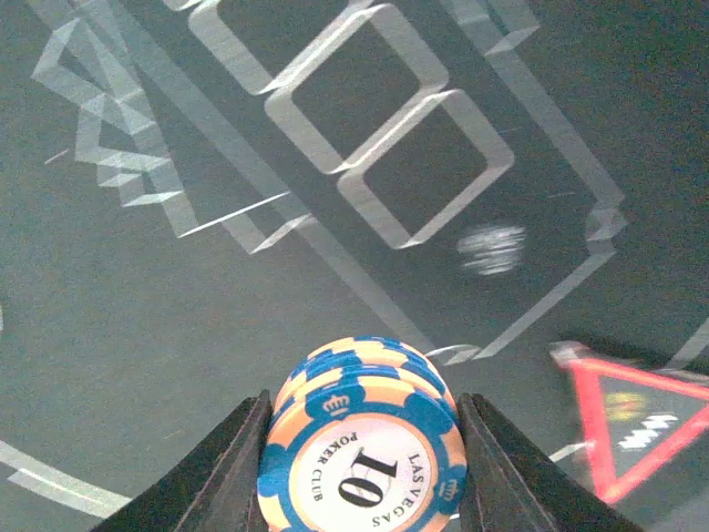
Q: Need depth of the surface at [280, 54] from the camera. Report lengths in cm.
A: 14.2 centimetres
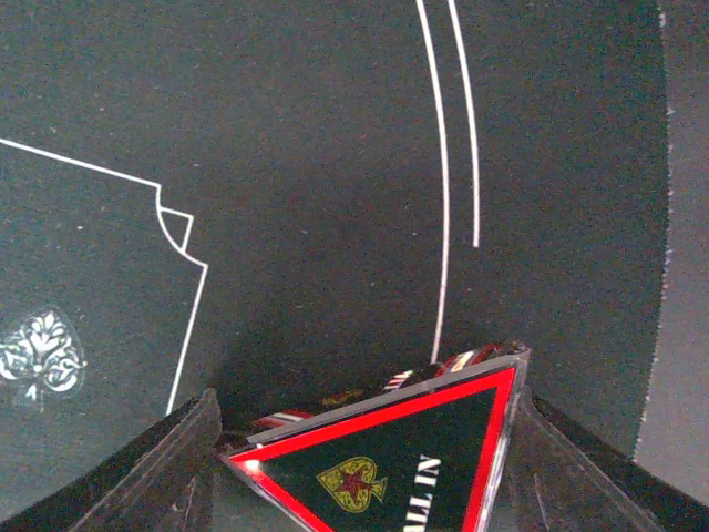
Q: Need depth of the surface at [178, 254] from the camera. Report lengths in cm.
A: 9.5 centimetres
